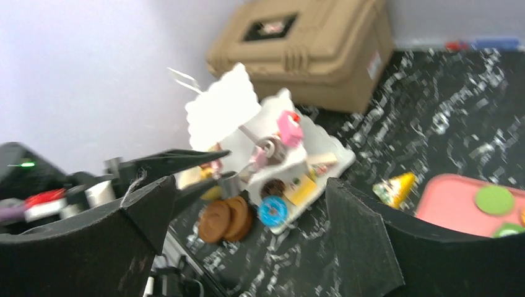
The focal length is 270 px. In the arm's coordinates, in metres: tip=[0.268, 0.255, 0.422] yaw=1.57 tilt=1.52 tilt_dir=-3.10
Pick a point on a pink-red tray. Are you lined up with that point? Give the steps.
Pink-red tray: at (447, 208)
Going straight down, the gripper lands at: (406, 285)
Gap right in the image: about 0.097 m
Gap up in the image: about 0.103 m
Image right, in the arm's axes = (cos(yaw), sin(yaw)) = (cos(1.57), sin(1.57)) = (0.001, 1.000)
Image up, in the arm's axes = (-sin(yaw), cos(yaw)) = (-1.000, 0.001)
Move = gap right * image right + gap up * image up = 0.097 * (0.001, 1.000) + 0.103 * (-1.000, 0.001) = (-0.103, 0.097) m
Goal = tip + move = (0.268, 0.255) + (-0.103, 0.097) = (0.165, 0.352) m
Length of the move = sqrt((-0.103)^2 + 0.097^2) = 0.141 m
Lined up (within 0.02 m)? 0.141 >= 0.02, so no
